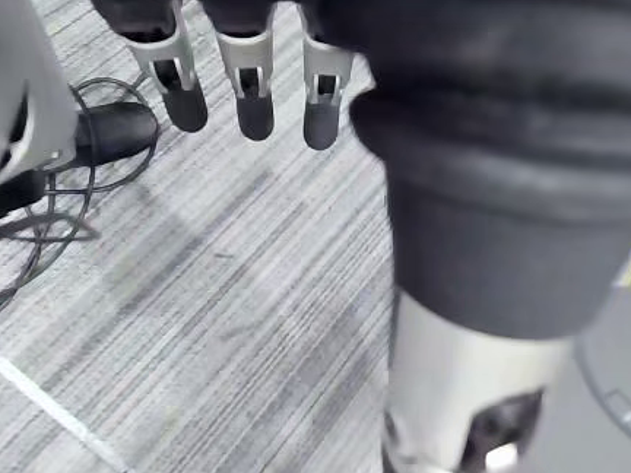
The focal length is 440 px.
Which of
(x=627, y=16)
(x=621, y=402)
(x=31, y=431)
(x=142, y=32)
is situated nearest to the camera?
(x=627, y=16)

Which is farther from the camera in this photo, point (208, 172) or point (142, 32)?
point (208, 172)

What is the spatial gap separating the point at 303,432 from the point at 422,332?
1.943ft

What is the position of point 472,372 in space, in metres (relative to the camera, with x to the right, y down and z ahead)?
(0.023, 0.020, 0.066)

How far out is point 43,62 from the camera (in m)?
0.218

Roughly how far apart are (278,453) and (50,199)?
435 millimetres

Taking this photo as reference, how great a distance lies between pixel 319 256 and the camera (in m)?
0.645

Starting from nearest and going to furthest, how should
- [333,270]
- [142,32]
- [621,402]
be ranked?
[142,32] → [621,402] → [333,270]

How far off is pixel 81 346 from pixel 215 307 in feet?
0.533

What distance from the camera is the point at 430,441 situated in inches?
2.94

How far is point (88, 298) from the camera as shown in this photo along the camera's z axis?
1.794 ft

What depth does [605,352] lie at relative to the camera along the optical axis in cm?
40.5

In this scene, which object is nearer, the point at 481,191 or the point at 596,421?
the point at 481,191

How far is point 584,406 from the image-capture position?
39.0 centimetres

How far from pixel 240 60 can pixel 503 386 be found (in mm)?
119

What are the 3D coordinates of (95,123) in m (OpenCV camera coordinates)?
(-0.280, -0.143, 0.551)

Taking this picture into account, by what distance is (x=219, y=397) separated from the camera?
580 mm

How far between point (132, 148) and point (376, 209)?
0.361 m

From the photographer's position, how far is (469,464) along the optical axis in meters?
0.075

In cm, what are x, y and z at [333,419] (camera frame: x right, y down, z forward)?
(2.4, 25.1, 62.3)

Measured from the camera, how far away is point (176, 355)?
1.869 ft

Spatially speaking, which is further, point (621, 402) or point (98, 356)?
point (98, 356)
